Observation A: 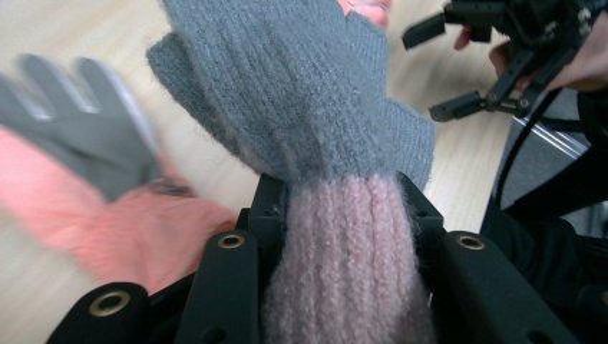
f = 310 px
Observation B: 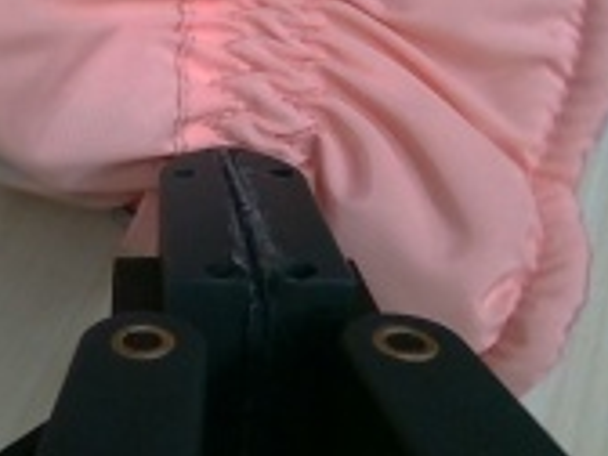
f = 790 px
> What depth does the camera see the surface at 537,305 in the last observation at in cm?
About 12.6 centimetres.
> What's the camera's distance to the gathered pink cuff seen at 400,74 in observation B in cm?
About 12.5 centimetres.
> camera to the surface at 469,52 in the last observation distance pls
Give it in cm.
About 12.9 centimetres.
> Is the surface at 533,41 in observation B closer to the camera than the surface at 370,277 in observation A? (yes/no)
No.
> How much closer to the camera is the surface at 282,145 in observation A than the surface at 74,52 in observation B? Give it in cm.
2.9 centimetres.
